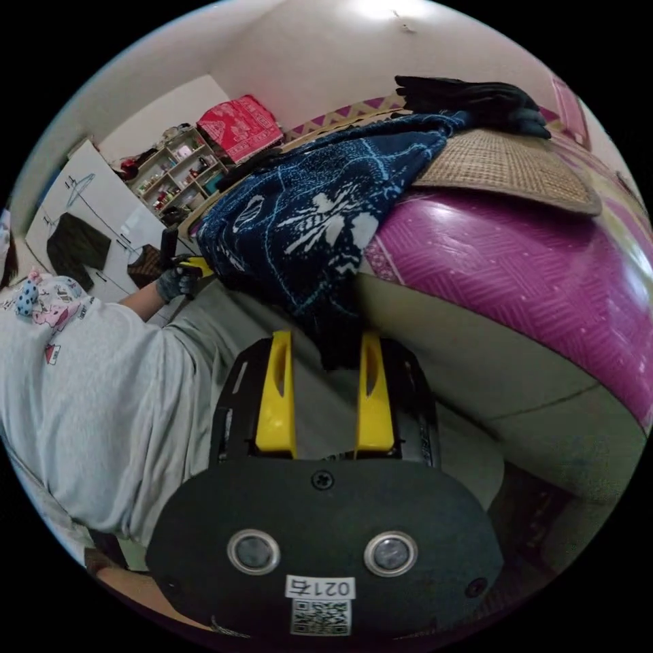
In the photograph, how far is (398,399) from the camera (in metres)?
0.075

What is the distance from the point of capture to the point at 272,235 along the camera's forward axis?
0.175 m

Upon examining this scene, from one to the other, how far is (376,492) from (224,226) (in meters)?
0.398

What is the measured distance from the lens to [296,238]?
0.488 ft

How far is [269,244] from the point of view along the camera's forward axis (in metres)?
0.178

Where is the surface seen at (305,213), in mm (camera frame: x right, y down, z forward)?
(-22, -114, 163)

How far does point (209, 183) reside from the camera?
6.516ft

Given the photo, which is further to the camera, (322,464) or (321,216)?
(321,216)

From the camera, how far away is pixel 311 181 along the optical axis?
19.6 centimetres

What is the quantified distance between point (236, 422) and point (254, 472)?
1.04 inches

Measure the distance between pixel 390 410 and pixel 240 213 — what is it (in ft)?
1.169

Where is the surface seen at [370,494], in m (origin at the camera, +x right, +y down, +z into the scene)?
(0.011, 0.044, 0.040)

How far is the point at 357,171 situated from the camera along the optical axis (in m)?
0.140

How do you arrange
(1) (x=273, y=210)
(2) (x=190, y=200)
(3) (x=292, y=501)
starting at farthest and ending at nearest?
(2) (x=190, y=200) → (1) (x=273, y=210) → (3) (x=292, y=501)

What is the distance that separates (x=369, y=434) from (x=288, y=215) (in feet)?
0.663

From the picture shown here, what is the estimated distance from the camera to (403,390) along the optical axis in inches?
3.11

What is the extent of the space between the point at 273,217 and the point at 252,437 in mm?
222

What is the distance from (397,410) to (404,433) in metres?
0.010

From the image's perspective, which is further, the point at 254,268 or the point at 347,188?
the point at 254,268

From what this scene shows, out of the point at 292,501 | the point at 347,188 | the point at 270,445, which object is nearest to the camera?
the point at 292,501

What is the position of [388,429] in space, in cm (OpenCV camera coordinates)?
(2.3, 3.6, 6.5)

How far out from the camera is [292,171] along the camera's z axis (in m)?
0.232

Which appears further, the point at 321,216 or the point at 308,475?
the point at 321,216
